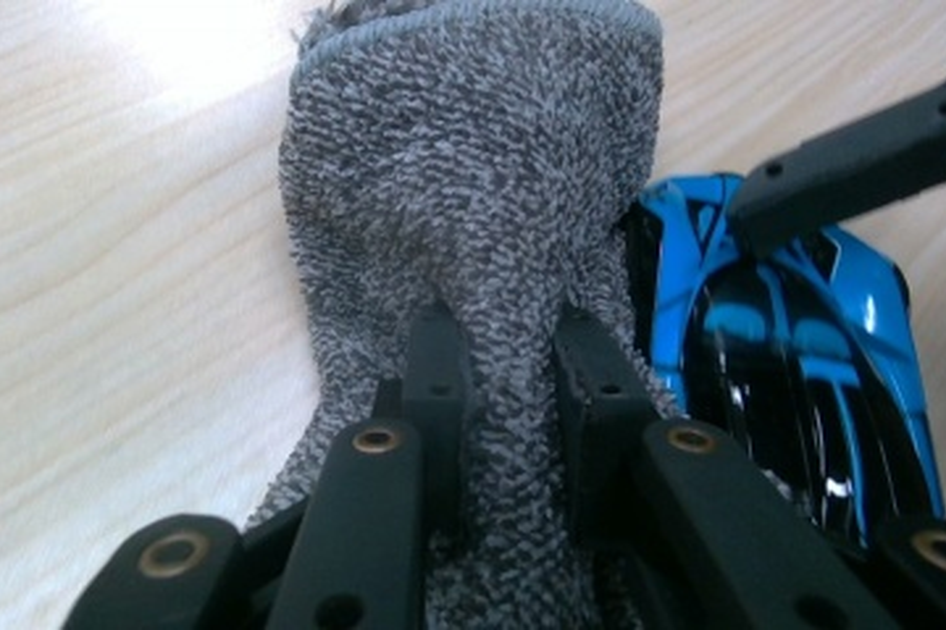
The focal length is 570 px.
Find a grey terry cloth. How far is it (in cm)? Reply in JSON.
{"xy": [469, 148], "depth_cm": 9.1}
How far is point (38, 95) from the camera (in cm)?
14.4
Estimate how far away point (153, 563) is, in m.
0.055
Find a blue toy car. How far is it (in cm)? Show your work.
Position in the image: (776, 345)
Edges: (638, 203), (933, 464)
Apparent size = √((933 - 638)² + (464 - 203)²) = 394 px
Physical size ≈ 7.6 cm
Distance = focal length × physical size / apparent size = 570 × 7.6 / 394 = 11.0 cm
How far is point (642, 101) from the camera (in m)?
0.104
